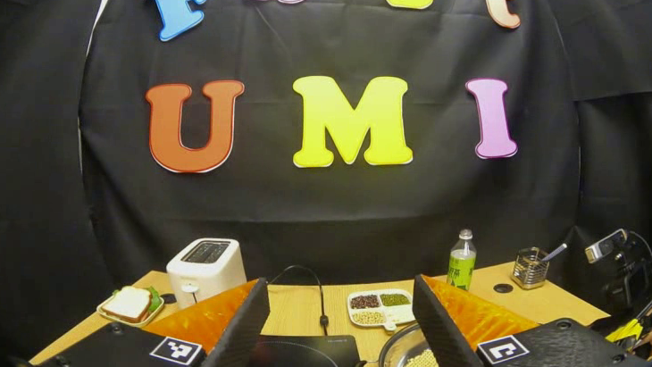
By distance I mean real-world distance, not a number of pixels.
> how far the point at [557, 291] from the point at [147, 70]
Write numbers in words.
one hundred thirty-five centimetres
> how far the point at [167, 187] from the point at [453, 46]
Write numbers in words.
one hundred two centimetres
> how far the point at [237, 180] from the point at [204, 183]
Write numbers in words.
ten centimetres
